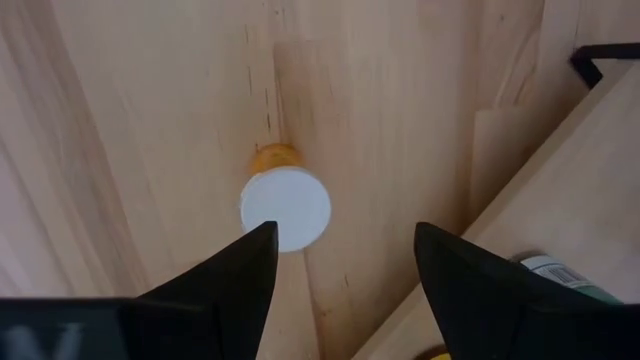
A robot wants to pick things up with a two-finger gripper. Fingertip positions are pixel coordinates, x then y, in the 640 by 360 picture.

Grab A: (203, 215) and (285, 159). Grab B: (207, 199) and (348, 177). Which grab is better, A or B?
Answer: B

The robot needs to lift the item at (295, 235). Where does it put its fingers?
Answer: [[222, 201], [335, 172]]

